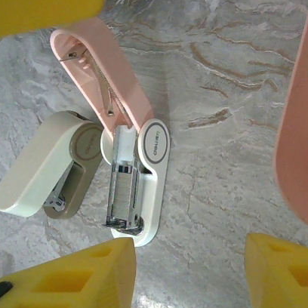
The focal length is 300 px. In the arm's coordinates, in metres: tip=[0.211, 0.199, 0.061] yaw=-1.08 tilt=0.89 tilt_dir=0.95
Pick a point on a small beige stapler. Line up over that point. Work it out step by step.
Small beige stapler: at (43, 175)
Where the gripper would land: (240, 245)
Offset right in the image ≈ -0.094 m
Offset up in the image ≈ 0.037 m
Image right, in the arm's axes = (cos(yaw), sin(yaw)) = (cos(-1.08), sin(-1.08)) = (0.471, -0.882)
Image up, in the arm's axes = (-sin(yaw), cos(yaw)) = (0.882, 0.471)
Move = offset right × image right + offset up × image up = -0.094 × (0.471, -0.882) + 0.037 × (0.882, 0.471) = (-0.012, 0.100) m
Target = tip + move = (0.211, 0.199) + (-0.012, 0.100) = (0.199, 0.299) m
Length of the move = √((-0.012)² + 0.100²) = 0.101 m
Lined up already (within 0.02 m)? 0.101 ≥ 0.02, so no
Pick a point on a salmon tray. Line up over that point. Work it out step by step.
Salmon tray: at (306, 107)
Where the gripper would land: (240, 245)
Offset right in the image ≈ 0.039 m
Offset up in the image ≈ 0.048 m
Image right, in the arm's axes = (cos(yaw), sin(yaw)) = (cos(-1.08), sin(-1.08)) = (0.471, -0.882)
Image up, in the arm's axes = (-sin(yaw), cos(yaw)) = (0.882, 0.471)
Move = offset right × image right + offset up × image up = 0.039 × (0.471, -0.882) + 0.048 × (0.882, 0.471) = (0.061, -0.012) m
Target = tip + move = (0.211, 0.199) + (0.061, -0.012) = (0.272, 0.187) m
Length of the move = √(0.061² + (-0.012)²) = 0.062 m
Lined up already (within 0.02 m)? 0.062 ≥ 0.02, so no
